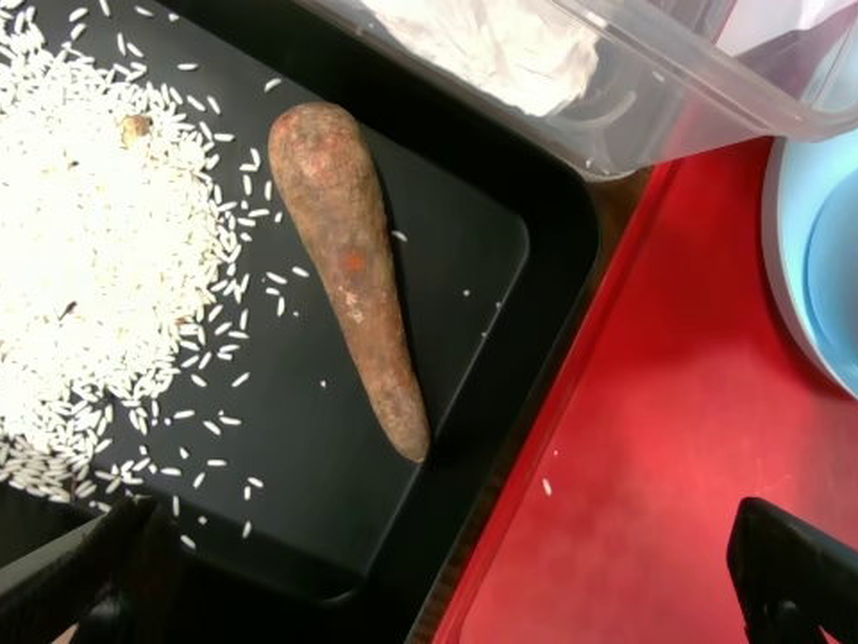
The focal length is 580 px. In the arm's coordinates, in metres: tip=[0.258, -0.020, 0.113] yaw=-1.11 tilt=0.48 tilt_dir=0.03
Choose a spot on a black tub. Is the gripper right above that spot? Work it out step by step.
Black tub: pixel (358, 516)
Going straight down, the gripper lands at: (384, 413)
Error right in the picture ≈ -0.008 m
Error up in the picture ≈ -0.042 m
Picture right, in the arm's axes = (cos(yaw), sin(yaw)) = (cos(-1.11), sin(-1.11)) = (0.445, -0.896)
Picture up, in the arm's axes = (-sin(yaw), cos(yaw)) = (0.896, 0.445)
Move = error right × picture right + error up × picture up = -0.008 × (0.445, -0.896) + (-0.042) × (0.896, 0.445) = (-0.041, -0.012) m
New position = tip + move = (0.258, -0.020) + (-0.041, -0.012) = (0.217, -0.032) m
Length of the move = √((-0.041)² + (-0.012)²) = 0.043 m
Lined up (within 0.02 m)? 0.043 ≥ 0.02, so no
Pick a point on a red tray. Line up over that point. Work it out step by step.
Red tray: pixel (692, 421)
Going straight down, the gripper lands at: (384, 413)
Error right in the picture ≈ 0.131 m
Error up in the picture ≈ -0.011 m
Picture right, in the arm's axes = (cos(yaw), sin(yaw)) = (cos(-1.11), sin(-1.11)) = (0.445, -0.896)
Picture up, in the arm's axes = (-sin(yaw), cos(yaw)) = (0.896, 0.445)
Move = error right × picture right + error up × picture up = 0.131 × (0.445, -0.896) + (-0.011) × (0.896, 0.445) = (0.048, -0.122) m
New position = tip + move = (0.258, -0.020) + (0.048, -0.122) = (0.306, -0.142) m
Length of the move = √(0.048² + (-0.122)²) = 0.131 m
Lined up to begin with (within 0.02 m)? 0.131 ≥ 0.02, so no
